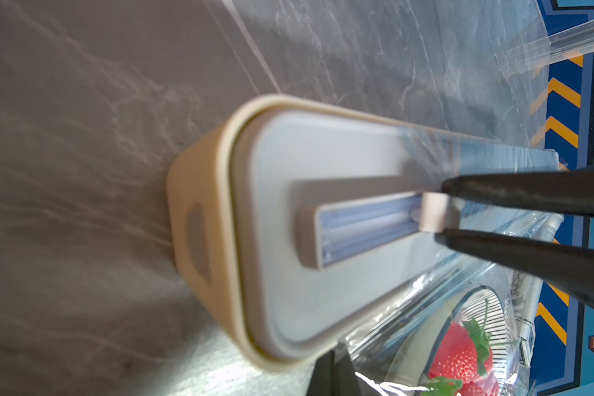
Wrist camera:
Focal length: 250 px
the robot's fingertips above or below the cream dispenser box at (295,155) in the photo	below
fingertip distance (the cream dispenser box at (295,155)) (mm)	74
